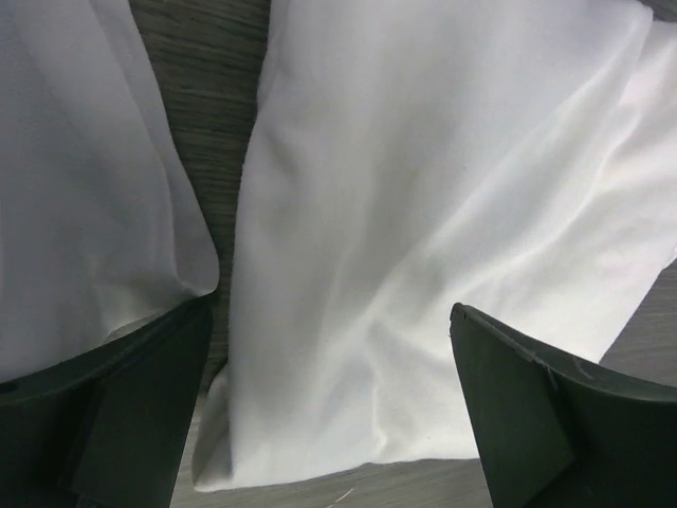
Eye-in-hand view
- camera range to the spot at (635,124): 170 mm
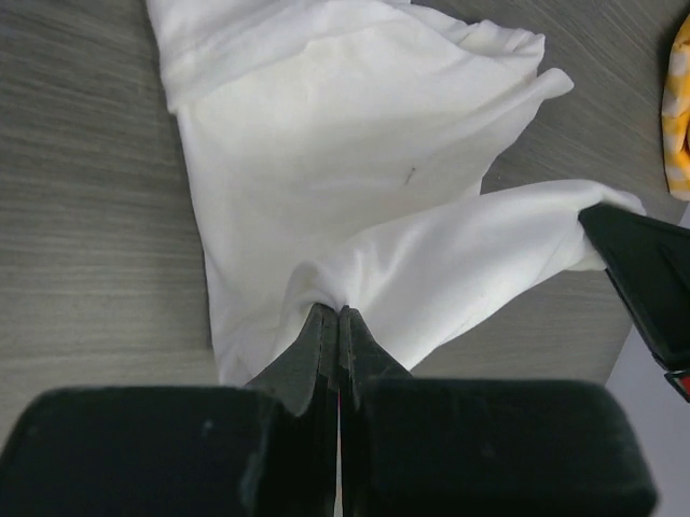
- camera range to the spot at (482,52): 262 mm
